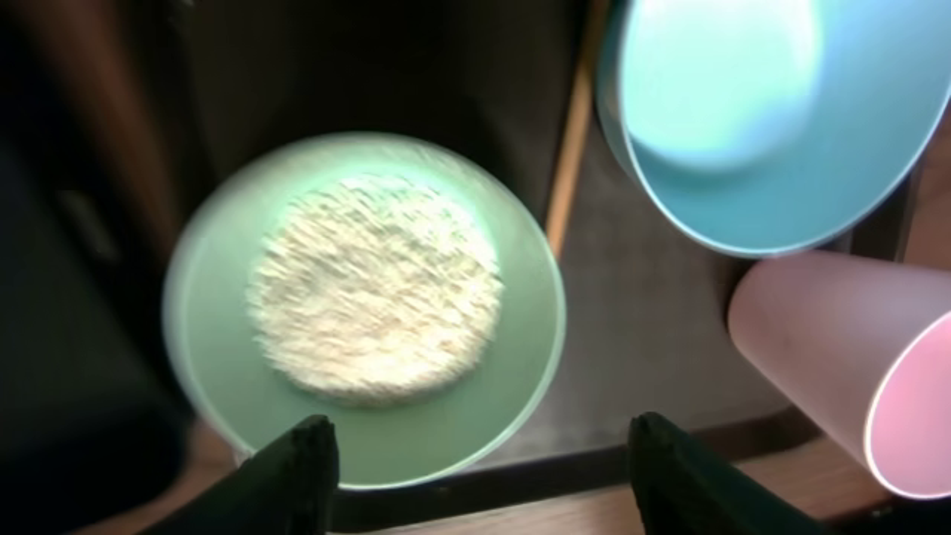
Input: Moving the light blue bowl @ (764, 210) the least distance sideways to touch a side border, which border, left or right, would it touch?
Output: right
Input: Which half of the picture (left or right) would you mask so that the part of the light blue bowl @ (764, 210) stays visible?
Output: left
